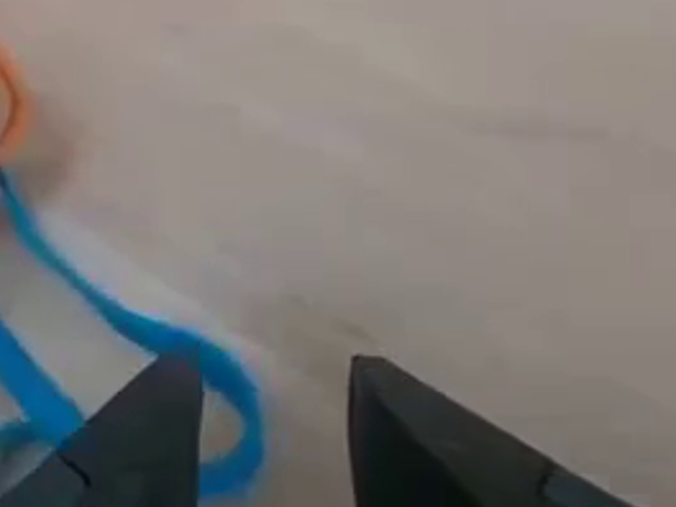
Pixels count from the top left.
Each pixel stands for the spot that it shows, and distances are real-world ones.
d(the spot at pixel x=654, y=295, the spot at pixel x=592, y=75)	3.5 cm
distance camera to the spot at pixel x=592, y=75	13.8 cm
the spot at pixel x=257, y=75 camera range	13.5 cm
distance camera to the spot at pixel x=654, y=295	13.2 cm
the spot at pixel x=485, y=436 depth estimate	8.4 cm
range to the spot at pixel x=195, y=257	13.0 cm
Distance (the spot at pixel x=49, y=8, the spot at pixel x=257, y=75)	3.8 cm
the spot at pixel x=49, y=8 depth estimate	13.5 cm
